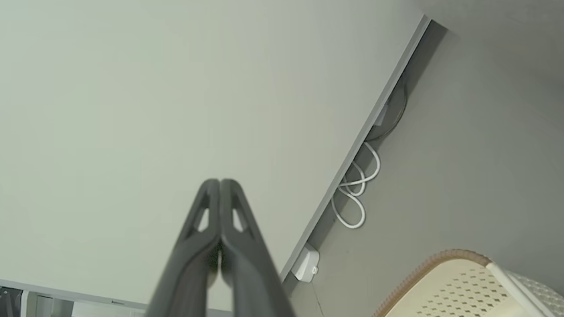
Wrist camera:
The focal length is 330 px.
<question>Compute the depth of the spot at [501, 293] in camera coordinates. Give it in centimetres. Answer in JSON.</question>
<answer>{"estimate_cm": 46.9}</answer>
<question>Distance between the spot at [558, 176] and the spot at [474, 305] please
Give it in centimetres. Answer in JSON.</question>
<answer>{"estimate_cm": 20.7}</answer>
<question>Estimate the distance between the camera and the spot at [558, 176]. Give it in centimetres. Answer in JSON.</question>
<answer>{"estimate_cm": 48.8}</answer>
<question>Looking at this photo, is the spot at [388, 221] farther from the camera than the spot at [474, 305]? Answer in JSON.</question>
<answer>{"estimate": true}</answer>
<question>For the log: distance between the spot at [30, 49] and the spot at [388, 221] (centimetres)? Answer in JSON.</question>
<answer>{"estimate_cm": 77.9}</answer>
